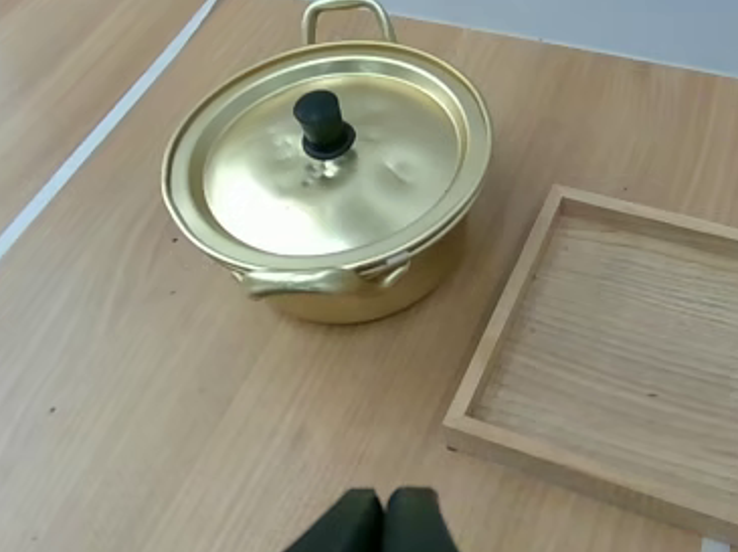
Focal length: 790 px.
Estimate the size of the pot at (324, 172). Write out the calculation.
Physical span ≈ 16.2 cm
Opposite edges: (242, 73), (445, 276)
Span in pixels = √((445 − 242)² + (276 − 73)²) = 287 px
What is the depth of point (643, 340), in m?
0.397
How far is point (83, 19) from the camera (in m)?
0.606
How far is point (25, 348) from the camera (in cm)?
43.3
